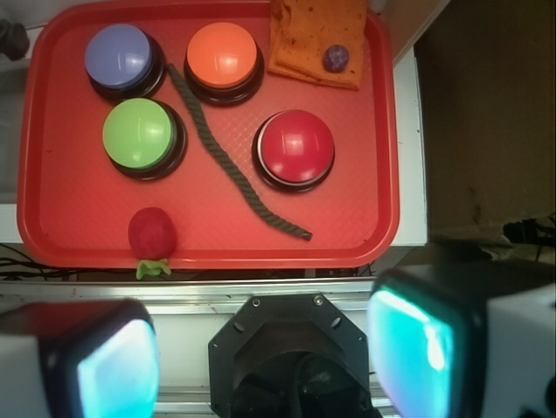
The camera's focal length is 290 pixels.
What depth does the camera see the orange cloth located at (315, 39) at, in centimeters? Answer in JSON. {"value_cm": 29.9}
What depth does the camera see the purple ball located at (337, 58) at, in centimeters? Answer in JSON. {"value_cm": 28.9}
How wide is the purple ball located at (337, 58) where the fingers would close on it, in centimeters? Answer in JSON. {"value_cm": 2.6}
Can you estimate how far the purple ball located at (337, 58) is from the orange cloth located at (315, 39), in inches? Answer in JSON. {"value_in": 1.4}
